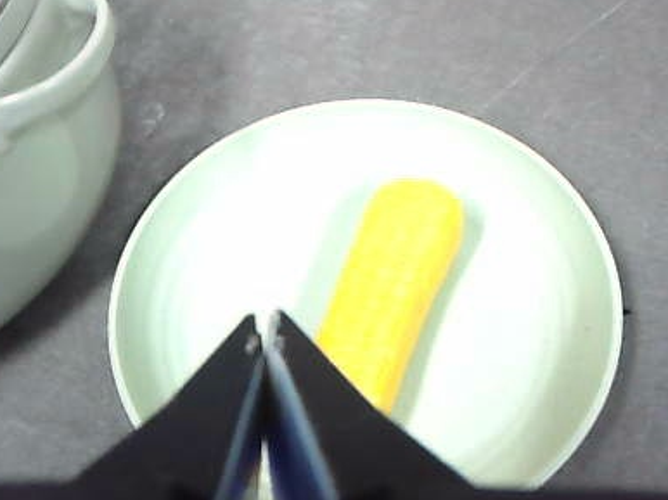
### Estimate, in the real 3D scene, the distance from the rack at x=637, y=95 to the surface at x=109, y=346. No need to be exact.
Can't see any rack.

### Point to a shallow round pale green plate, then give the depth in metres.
x=532, y=341, 0.32 m

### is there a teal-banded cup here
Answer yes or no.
No.

